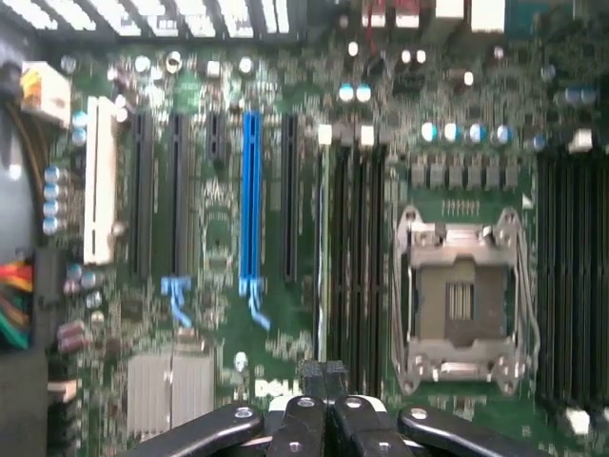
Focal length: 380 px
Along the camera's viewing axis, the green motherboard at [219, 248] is 208mm out.
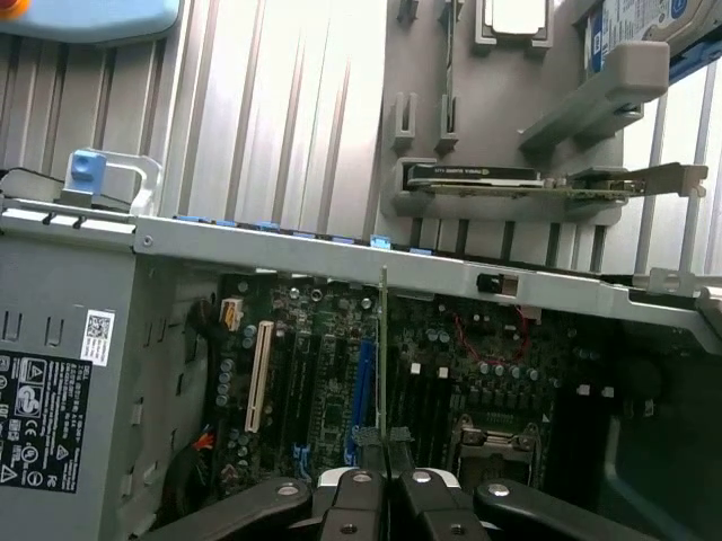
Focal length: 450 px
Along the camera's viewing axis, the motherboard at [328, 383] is 359mm out.
